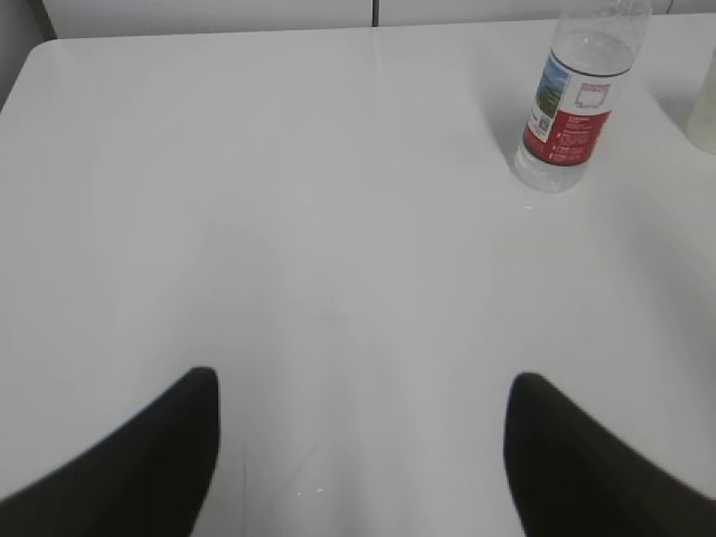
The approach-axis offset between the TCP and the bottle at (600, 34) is 12.2 in.
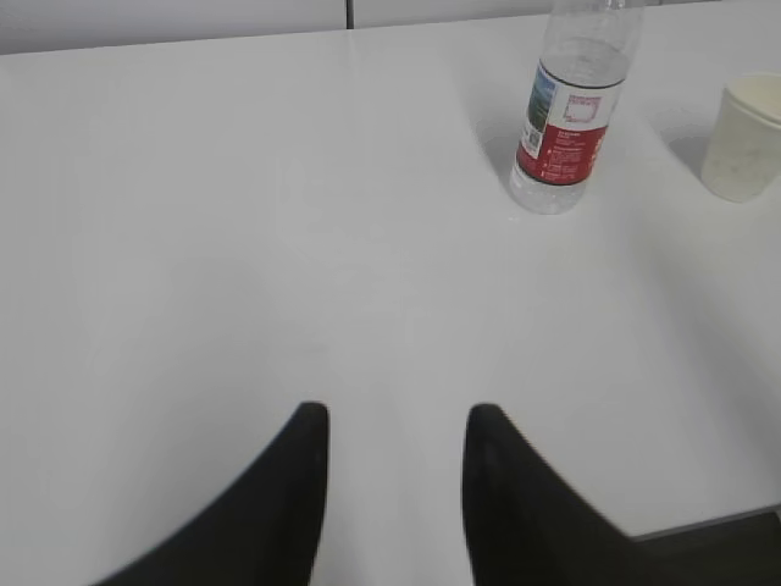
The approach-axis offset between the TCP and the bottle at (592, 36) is 12.3 in.
